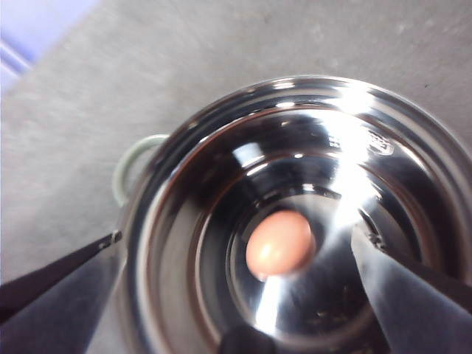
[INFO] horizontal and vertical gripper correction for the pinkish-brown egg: right: 2.9 centimeters / down: 6.9 centimeters
